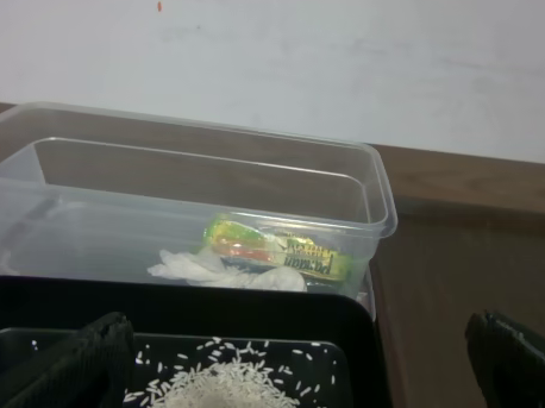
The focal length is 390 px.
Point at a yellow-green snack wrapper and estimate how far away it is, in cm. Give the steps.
Pixel: (250, 246)
Edges: (205, 236), (350, 266)
Size in pixels = sqrt((350 - 205)^2 + (266 - 236)^2) = 148 px
Actual size ≈ 10.1 cm
Depth = focal length * actual size / size in pixels = 390 * 10.1 / 148 = 26.6 cm
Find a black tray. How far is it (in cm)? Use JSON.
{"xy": [4, 312], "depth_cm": 26.1}
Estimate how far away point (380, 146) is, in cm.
60.9
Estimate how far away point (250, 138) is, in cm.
35.6
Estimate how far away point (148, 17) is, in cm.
52.6
